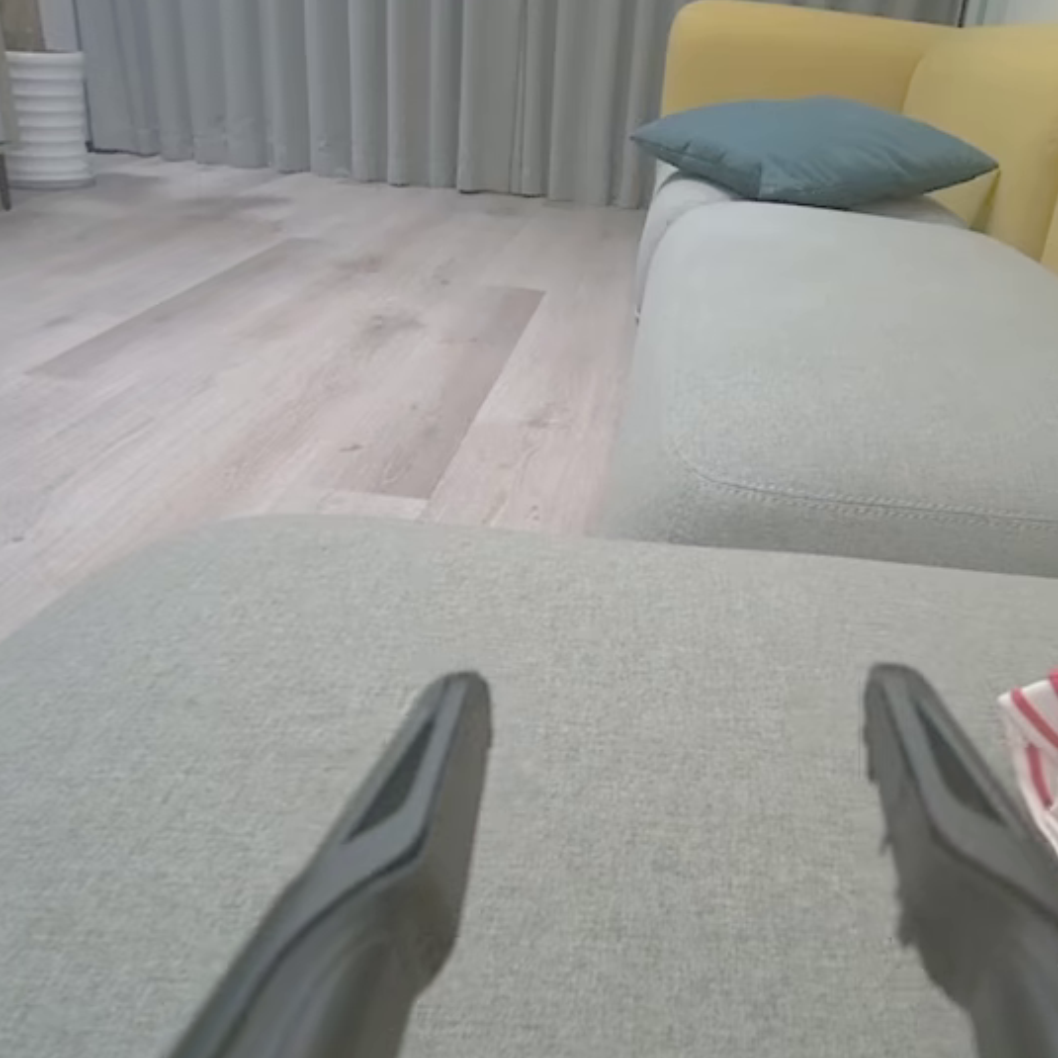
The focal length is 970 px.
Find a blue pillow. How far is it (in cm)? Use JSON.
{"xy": [790, 151], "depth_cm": 156.7}
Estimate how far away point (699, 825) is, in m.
0.276
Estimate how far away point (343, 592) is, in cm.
38.4
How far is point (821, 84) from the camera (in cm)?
255.5
